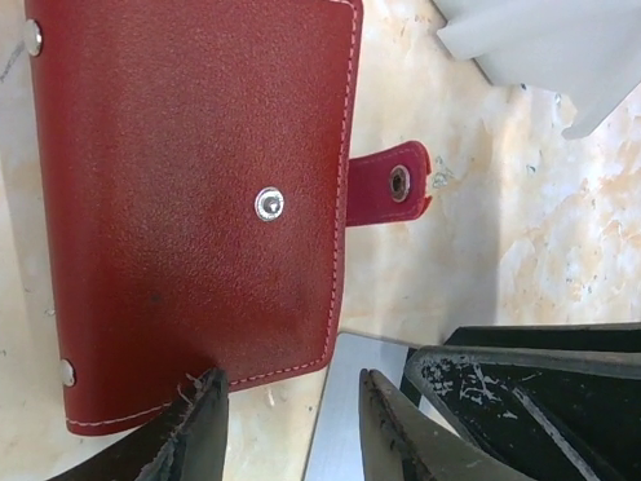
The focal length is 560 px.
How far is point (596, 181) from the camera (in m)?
0.271
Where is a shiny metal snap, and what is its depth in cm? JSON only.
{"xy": [269, 199], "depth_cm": 14.2}
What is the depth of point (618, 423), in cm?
15.0
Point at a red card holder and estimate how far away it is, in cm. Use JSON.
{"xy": [197, 89], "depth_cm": 12.4}
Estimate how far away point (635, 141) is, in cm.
28.8
